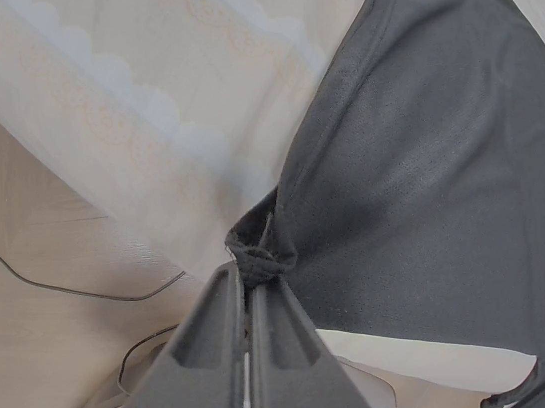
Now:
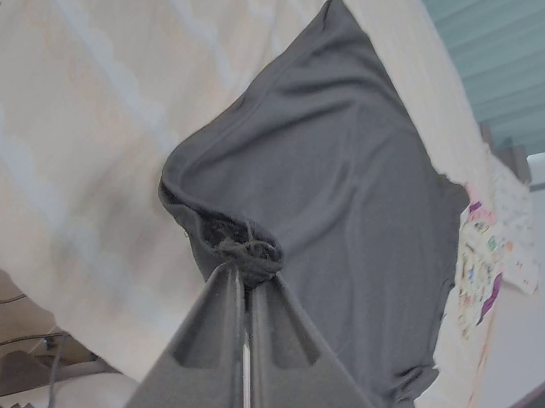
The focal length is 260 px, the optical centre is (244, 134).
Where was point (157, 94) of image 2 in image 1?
[286, 11]
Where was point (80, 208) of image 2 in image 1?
[243, 145]
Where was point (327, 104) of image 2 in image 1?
[446, 1]
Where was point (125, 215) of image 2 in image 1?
[294, 143]
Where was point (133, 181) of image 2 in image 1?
[292, 104]
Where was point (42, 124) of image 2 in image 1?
[175, 65]
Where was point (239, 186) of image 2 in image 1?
[401, 91]
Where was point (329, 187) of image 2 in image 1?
[479, 86]
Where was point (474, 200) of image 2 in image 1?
out of view
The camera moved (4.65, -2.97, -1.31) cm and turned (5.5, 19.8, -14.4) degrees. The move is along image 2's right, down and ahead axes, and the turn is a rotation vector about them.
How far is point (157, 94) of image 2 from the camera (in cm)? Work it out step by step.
Same point in image 1: (286, 11)
Lens distortion: too large to triangulate
Estimated depth: about 16.6 cm
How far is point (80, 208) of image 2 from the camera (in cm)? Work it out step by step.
Same point in image 1: (243, 145)
Lens distortion: too large to triangulate
Estimated depth: about 12.6 cm
